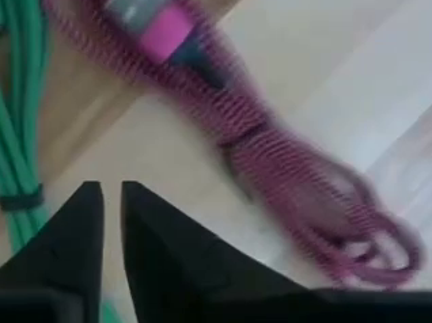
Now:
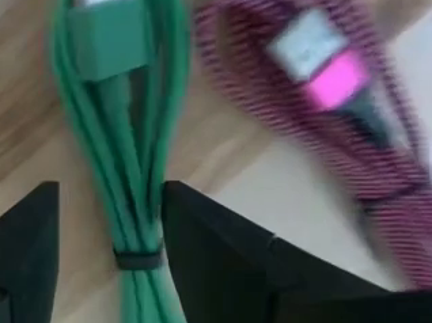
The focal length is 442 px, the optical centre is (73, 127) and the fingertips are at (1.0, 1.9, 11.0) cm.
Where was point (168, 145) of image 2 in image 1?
[33, 98]
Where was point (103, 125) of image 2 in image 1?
out of view
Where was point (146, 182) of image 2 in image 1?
[18, 133]
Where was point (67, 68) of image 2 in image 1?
out of view
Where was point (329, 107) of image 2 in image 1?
[166, 58]
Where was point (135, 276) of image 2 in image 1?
[16, 216]
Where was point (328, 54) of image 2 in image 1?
[155, 12]
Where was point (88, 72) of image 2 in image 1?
out of view
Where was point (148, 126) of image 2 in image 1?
[15, 81]
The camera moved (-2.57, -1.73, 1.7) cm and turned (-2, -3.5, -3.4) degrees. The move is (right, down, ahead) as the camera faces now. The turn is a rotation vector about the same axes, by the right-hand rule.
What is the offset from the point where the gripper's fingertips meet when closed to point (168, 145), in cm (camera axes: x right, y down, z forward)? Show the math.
Match in image 1: (33, 98)
Lens distortion: small
Without the rotation = (33, 98) rotated by (2, 3.5, 3.4) degrees = (62, 81)
Shift in x = 62 - 168 = -106 px
Pixels from centre = 62 - 73 = -11 px
Depth = (focal length · move right - pixels from centre · move ahead) / shift = (442 · (-2.57) - (-11) · 1.7) / (-106) = (-1135.94 - (-18.7)) / (-106) = -1117.24 / (-106) = 10.5 cm
Right of the camera = (x - centre x) · depth / focal length = (168 - 73) · 10.5 / 442 = 2.3 cm
Down from the camera = (y - centre y) · depth / focal length = (145 - 127) · 10.5 / 442 = 0.4 cm
Offset = (right, down, depth) - fingertips = (2.3, 0.4, 10.5) - (1.0, 1.9, 11.0) = (1.3, -1.5, -0.5) cm
Between the fingers? maybe
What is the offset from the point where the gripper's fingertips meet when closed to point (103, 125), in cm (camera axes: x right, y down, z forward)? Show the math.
Match in image 1: out of view, so can't triangulate
Depth by eye ≈ 10.3 cm
Right of the camera = (x - centre x) · depth / focal length = (103 - 73) · 10.3 / 442 = 0.7 cm
Down from the camera = (y - centre y) · depth / focal length = (125 - 127) · 10.3 / 442 = 0.0 cm
Offset = (right, down, depth) - fingertips = (0.7, 0.0, 10.3) - (1.0, 1.9, 11.0) = (-0.3, -1.9, -0.7) cm
Between the fingers? no
